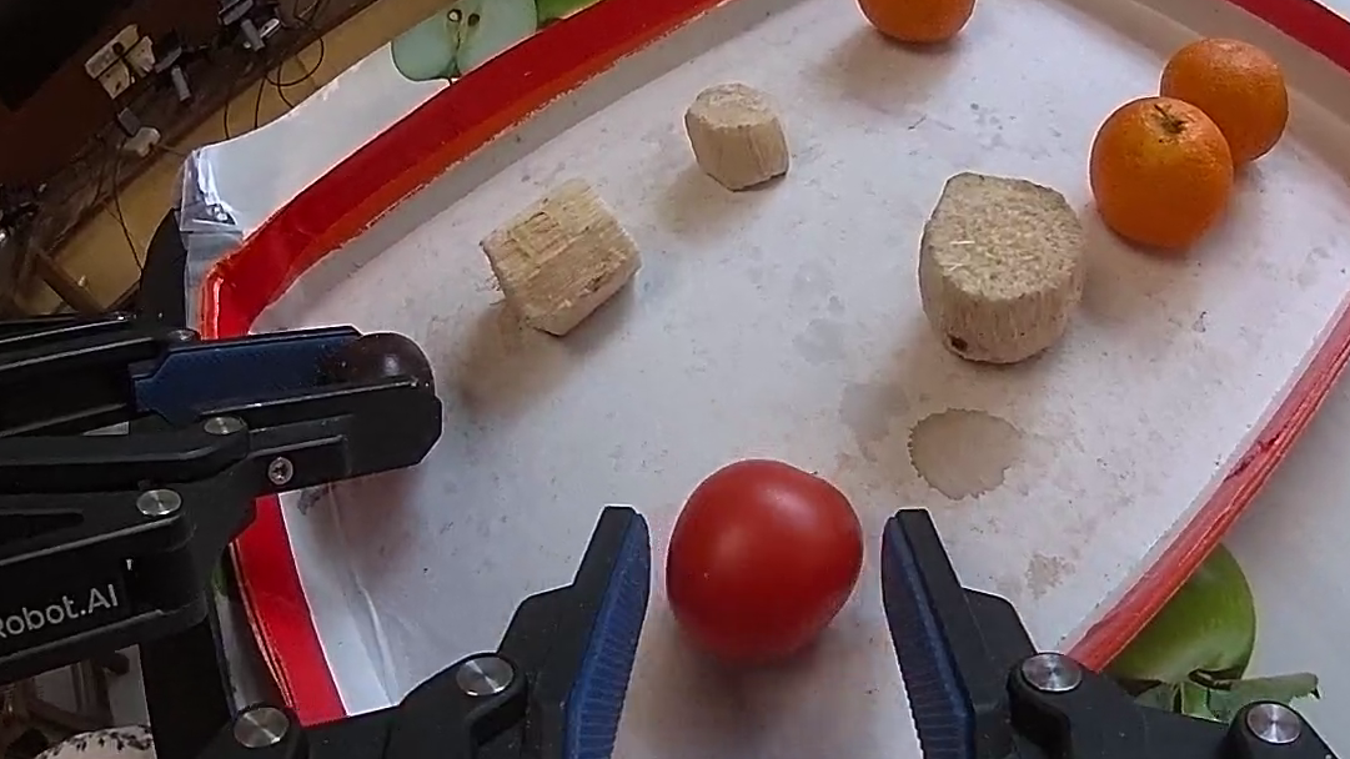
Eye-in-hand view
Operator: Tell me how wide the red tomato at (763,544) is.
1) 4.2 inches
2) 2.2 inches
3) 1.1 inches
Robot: 3) 1.1 inches
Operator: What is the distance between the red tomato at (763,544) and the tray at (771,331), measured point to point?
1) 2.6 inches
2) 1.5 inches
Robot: 1) 2.6 inches
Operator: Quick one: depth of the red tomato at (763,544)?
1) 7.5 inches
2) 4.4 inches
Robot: 2) 4.4 inches
